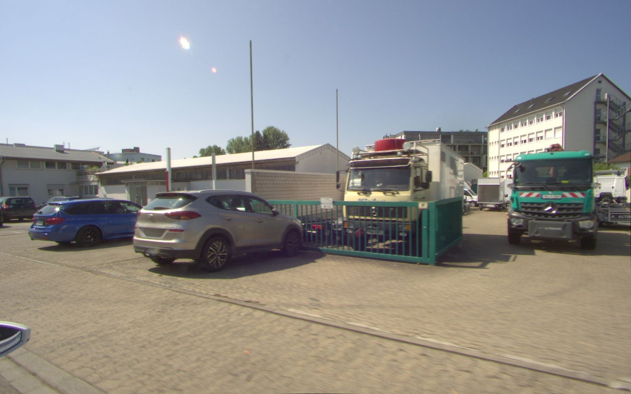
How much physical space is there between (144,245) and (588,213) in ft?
40.0

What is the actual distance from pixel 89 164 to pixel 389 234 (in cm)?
4540

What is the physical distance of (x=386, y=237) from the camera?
29.1ft

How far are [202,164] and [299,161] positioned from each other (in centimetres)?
903

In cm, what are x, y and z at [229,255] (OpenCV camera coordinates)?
(-179, 105, 669)

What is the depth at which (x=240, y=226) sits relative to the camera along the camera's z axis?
277 inches

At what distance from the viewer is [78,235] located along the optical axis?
9.66 m

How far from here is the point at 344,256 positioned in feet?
29.8

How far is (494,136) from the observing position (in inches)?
2785

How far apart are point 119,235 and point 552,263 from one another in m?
13.0

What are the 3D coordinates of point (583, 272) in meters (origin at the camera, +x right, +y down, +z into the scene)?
(6.21, 1.54, 7.49)

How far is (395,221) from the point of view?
8739 mm

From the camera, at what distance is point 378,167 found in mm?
9359

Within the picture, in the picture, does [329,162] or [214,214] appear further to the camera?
[329,162]

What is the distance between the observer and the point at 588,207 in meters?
9.82

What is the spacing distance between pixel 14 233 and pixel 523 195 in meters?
19.6

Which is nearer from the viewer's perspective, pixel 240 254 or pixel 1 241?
pixel 240 254

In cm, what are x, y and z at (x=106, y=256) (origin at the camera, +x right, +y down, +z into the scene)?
(-525, 129, 808)

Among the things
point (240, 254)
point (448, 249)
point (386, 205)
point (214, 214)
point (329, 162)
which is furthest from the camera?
point (329, 162)

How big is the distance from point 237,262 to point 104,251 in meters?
4.17

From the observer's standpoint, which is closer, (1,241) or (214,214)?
(214,214)

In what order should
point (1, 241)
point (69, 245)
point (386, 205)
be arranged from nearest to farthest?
point (386, 205)
point (69, 245)
point (1, 241)

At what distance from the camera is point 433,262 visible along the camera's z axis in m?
7.76
